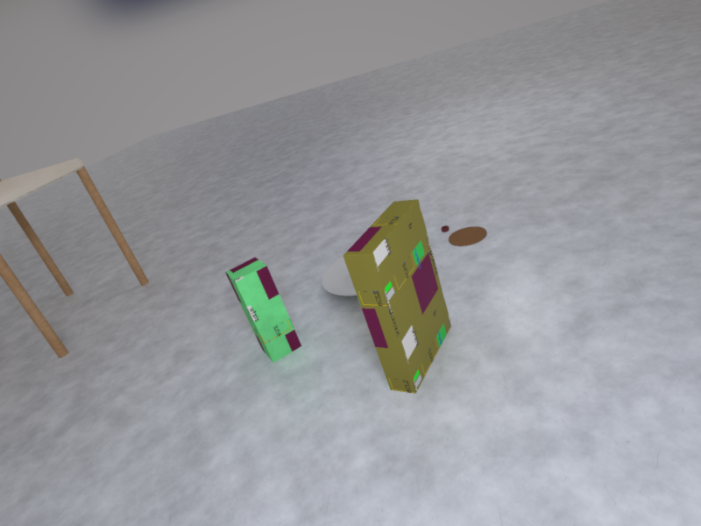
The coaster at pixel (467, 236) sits 129.8 centimetres from the camera.
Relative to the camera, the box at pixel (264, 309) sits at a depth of 102.3 centimetres.
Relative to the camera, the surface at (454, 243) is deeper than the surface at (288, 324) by 22.6 centimetres.
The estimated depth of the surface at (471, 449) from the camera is 72.0 centimetres.
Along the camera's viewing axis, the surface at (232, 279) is 99.3 centimetres out.
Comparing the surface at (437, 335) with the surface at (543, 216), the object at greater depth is the surface at (543, 216).
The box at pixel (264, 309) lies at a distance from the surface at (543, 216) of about 75.2 centimetres.
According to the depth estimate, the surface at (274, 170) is 264.7 centimetres from the camera.
